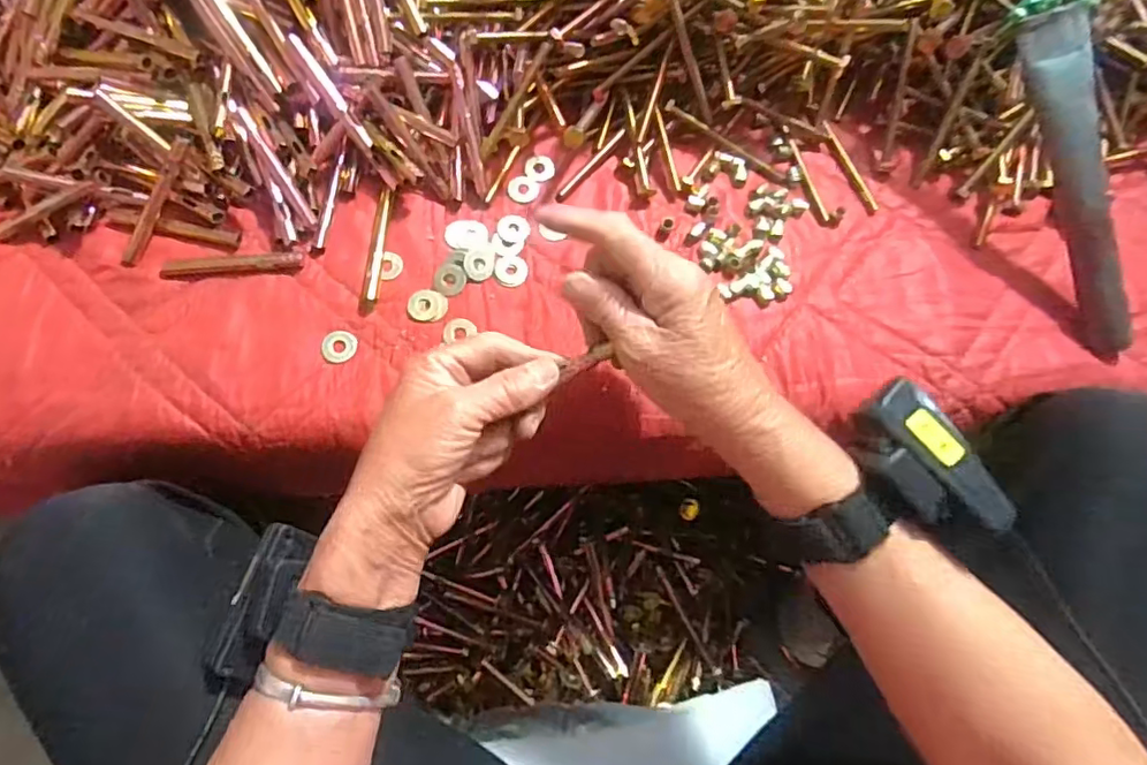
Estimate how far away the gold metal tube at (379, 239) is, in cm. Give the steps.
Edge pixels: (386, 188), (367, 306)
Real span ≈ 8.0 cm
Apparent span = √((386 - 367)² + (306 - 188)²) = 120 px
Focal length ≈ 650 px
Depth = focal length · real span / apparent span = 650 · 8.0 / 120 = 43.3 cm
